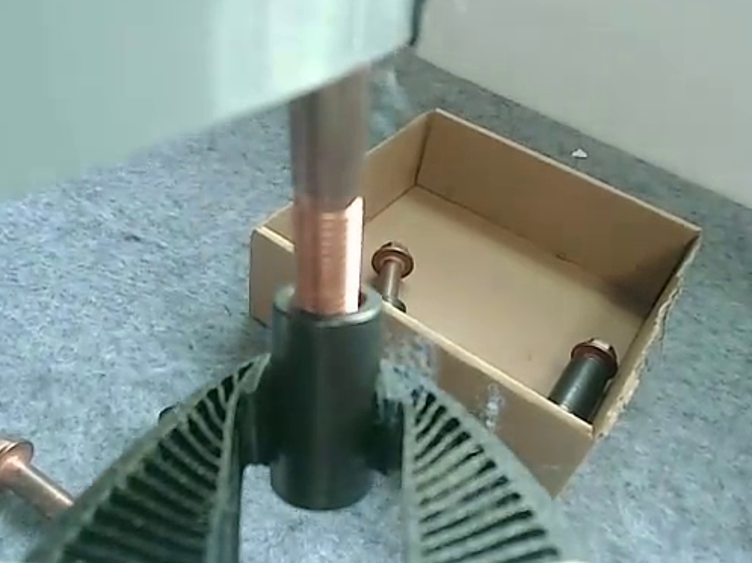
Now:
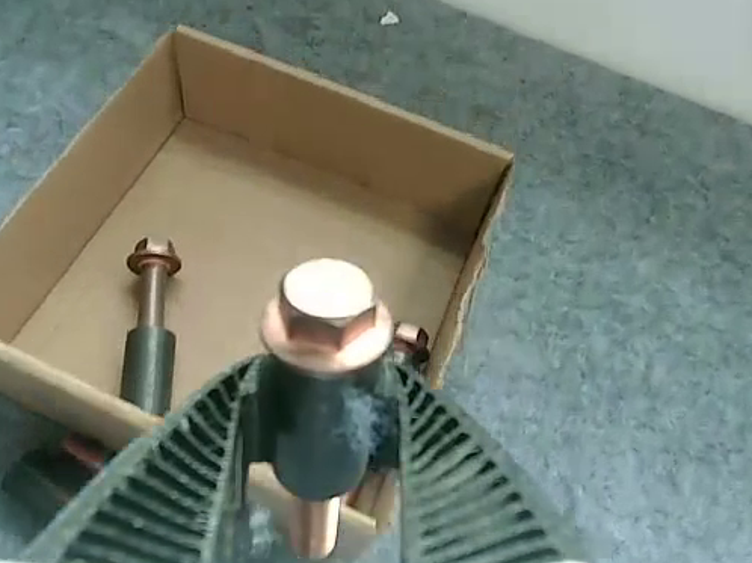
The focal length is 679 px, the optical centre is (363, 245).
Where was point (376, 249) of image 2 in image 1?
[566, 298]
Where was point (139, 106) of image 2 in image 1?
[398, 155]
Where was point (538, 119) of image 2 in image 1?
[708, 240]
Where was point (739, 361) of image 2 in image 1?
out of view
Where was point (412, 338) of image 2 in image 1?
[605, 350]
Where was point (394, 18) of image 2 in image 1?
[583, 154]
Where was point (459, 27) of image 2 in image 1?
[638, 169]
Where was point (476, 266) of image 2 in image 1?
[670, 290]
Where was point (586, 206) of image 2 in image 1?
out of view
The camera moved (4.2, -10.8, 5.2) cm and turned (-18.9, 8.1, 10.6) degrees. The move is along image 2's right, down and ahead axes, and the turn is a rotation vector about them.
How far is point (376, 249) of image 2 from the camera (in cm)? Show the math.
In image 1: (566, 298)
Lens distortion: small
With the camera's turn undone = (566, 298) rotated by (18.9, -8.1, -10.6) degrees = (456, 43)
Parallax in y = 43 − 249 = -206 px
Pixels from centre = 43 − 245 = -202 px
Depth = (focal length × move down − pixels from centre × move ahead) / parallax = (679 × (-10.8) − (-202) × 5.2) / (-206) = (-7333.2 − (-1050.4)) / (-206) = -6282.8 / (-206) = 30.5 cm
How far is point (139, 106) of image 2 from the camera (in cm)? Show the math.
In image 1: (398, 155)
Lens distortion: small
With the camera's turn undone = (398, 155) rotated by (18.9, -8.1, -10.6) degrees = (258, -89)
Parallax in y = -89 − 106 = -195 px
Pixels from centre = -89 − 245 = -334 px
Depth = (focal length × move down − pixels from centre × move ahead) / parallax = (679 × (-10.8) − (-334) × 5.2) / (-195) = (-7333.2 − (-1736.8)) / (-195) = -5596.4 / (-195) = 28.7 cm
